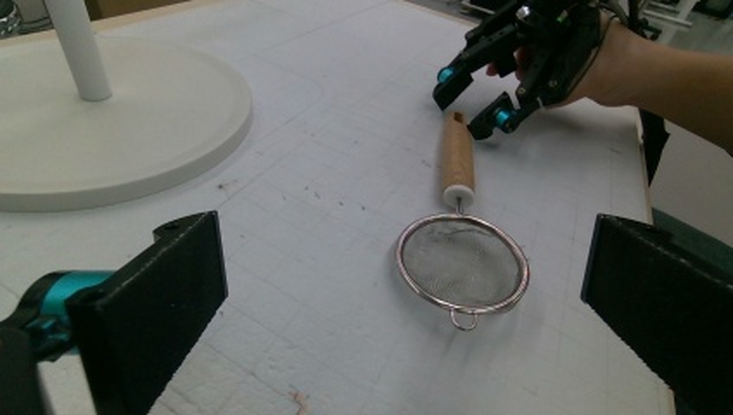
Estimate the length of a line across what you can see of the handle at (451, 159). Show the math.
True size ≈ 2.3 cm
Edge pixels: (439, 159), (472, 159)
Apparent size = 472 - 439 = 33 px
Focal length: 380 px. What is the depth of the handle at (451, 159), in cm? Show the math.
Distance from the camera = focal length × true size / apparent size = 380 × 2.3 / 33 = 26.5 cm
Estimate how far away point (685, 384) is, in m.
0.070
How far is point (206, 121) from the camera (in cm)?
26.1
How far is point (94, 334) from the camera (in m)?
0.055
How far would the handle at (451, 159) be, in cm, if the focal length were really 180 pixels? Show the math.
Distance from the camera = focal length × true size / apparent size = 180 × 2.3 / 33 = 12.5 cm
